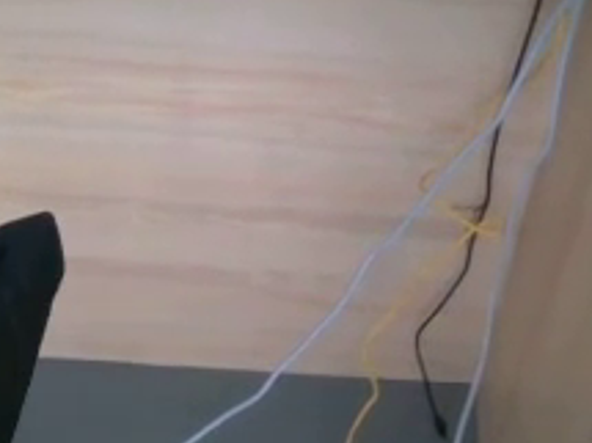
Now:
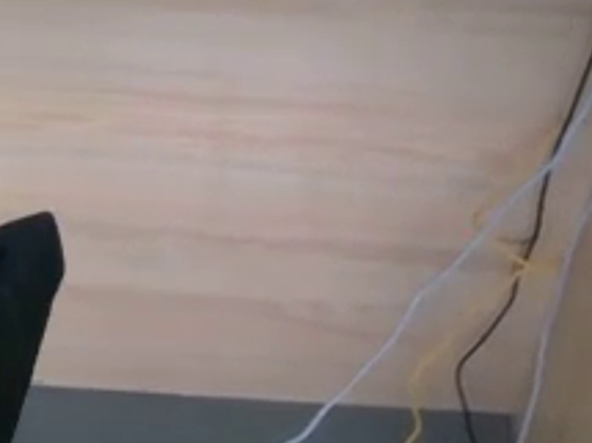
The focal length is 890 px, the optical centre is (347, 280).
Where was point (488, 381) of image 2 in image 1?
[448, 351]
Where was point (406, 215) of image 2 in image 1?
[357, 181]
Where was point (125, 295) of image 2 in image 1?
[90, 262]
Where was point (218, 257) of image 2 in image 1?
[178, 223]
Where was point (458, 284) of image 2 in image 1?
[412, 251]
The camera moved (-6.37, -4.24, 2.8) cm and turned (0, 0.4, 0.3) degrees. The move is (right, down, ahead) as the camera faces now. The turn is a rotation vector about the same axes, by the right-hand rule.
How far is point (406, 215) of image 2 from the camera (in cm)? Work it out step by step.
Same point in image 1: (357, 181)
Lens distortion: small
Corrected for the turn = (357, 181) rotated by (0, -0.4, -0.3) degrees = (350, 181)
Parallax in x = 350 - 406 = -56 px
Pixels from centre = 350 - 347 = 3 px
Depth = (focal length * move right - pixels from centre * move ahead) / parallax = (890 * (-6.37) - 3 * 2.8) / (-56) = (-5669.3 - 8.4) / (-56) = -5677.7 / (-56) = 101.4 cm
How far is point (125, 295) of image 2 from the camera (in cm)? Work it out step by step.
Same point in image 1: (90, 262)
Lens distortion: small
Corrected for the turn = (90, 262) rotated by (0, -0.4, -0.3) degrees = (83, 263)
Parallax in x = 83 - 125 = -42 px
Pixels from centre = 83 - 347 = -264 px
Depth = (focal length * move right - pixels from centre * move ahead) / parallax = (890 * (-6.37) - (-264) * 2.8) / (-42) = (-5669.3 - (-739.2)) / (-42) = -4930.1 / (-42) = 117.4 cm
